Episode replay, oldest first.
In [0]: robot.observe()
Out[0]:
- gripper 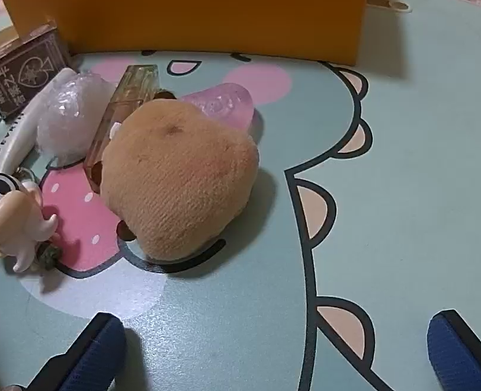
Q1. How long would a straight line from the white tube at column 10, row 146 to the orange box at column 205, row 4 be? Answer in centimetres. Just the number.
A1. 12.4

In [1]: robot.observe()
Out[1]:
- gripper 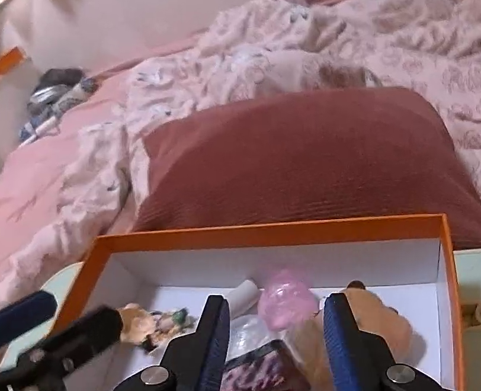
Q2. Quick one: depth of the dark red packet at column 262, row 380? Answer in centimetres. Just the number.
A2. 17.0

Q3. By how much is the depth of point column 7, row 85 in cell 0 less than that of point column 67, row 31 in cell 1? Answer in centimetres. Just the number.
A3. 108.8

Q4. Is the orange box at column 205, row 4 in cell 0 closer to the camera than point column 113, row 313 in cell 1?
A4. no

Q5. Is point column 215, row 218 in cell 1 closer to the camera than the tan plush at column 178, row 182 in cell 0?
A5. no

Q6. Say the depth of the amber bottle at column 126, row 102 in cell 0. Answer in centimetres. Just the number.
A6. 15.7

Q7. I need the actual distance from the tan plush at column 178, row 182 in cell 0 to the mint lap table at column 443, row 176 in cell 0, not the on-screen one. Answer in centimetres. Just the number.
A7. 10.9

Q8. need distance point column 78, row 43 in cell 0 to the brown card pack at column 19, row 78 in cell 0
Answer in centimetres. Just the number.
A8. 5.5

